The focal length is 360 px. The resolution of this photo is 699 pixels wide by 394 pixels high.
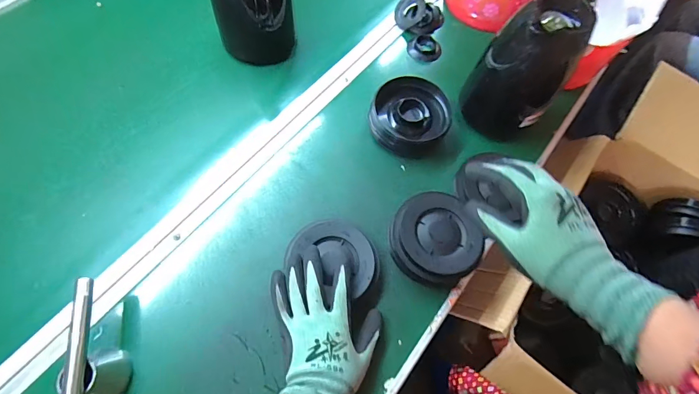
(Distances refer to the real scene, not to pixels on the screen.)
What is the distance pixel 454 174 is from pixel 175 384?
0.462 meters

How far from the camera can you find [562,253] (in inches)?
11.26

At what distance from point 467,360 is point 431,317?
10.25 inches

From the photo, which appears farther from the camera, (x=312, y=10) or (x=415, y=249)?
(x=312, y=10)

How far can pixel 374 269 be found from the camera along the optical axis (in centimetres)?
46.8

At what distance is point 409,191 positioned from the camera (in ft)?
1.787

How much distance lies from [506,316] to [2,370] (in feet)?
2.042

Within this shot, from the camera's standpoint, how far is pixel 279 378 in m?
0.432

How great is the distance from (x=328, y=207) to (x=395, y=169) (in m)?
0.122

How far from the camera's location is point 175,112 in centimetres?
58.5

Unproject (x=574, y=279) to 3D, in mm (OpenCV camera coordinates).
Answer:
(173, 63, 280)

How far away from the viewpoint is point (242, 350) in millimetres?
446

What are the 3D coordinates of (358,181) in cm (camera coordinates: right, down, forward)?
(1.4, -2.3, 55.5)

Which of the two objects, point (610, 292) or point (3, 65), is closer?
point (610, 292)

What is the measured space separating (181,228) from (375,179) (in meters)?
0.286

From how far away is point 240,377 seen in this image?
1.418 feet

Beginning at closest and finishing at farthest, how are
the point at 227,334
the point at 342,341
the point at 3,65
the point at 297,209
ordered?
the point at 342,341
the point at 227,334
the point at 297,209
the point at 3,65

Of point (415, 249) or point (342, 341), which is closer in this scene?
point (342, 341)

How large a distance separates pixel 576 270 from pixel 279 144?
1.412 ft

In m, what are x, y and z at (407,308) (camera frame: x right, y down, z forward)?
(0.076, 0.146, 0.480)

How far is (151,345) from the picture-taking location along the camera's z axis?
445 millimetres

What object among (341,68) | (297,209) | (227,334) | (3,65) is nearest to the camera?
(227,334)

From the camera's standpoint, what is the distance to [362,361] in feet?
1.379
